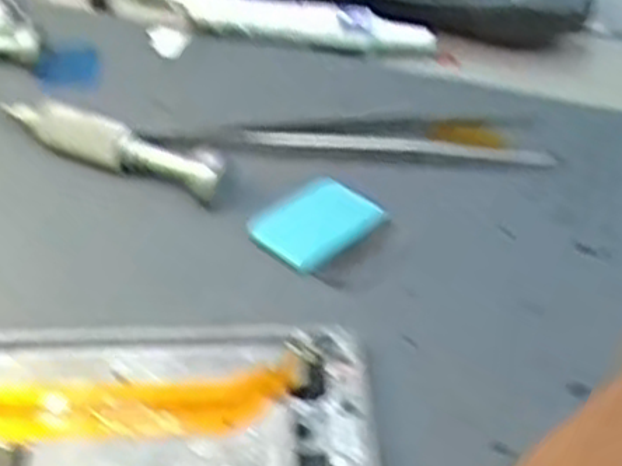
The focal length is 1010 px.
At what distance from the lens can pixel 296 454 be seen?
25.5 cm

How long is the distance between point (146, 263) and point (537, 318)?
0.122 meters

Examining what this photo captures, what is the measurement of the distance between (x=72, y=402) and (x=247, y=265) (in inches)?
2.85

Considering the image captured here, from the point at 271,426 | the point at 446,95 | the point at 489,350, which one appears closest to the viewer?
the point at 271,426

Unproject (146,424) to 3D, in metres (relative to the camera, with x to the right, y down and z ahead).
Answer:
(-0.043, 0.050, 0.263)

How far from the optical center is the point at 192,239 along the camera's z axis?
12.73 inches

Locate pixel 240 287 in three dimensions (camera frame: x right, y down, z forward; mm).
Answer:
(-21, 16, 305)

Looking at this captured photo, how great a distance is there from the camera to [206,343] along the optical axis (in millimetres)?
282

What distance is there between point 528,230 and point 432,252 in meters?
0.037

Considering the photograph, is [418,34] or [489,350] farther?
[418,34]

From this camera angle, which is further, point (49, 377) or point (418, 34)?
point (418, 34)

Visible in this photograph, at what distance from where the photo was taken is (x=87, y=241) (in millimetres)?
328

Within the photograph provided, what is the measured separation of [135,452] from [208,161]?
0.108 metres

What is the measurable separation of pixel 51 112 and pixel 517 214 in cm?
16.7

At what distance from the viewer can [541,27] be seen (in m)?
0.419

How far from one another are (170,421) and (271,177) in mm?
110

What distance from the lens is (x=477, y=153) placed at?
1.170ft

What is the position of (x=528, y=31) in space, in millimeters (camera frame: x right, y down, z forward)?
(92, -85, 424)

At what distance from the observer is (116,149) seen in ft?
1.125

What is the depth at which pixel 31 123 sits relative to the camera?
0.360m

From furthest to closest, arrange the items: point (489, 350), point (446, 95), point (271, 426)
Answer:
1. point (446, 95)
2. point (489, 350)
3. point (271, 426)

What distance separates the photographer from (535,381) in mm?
285
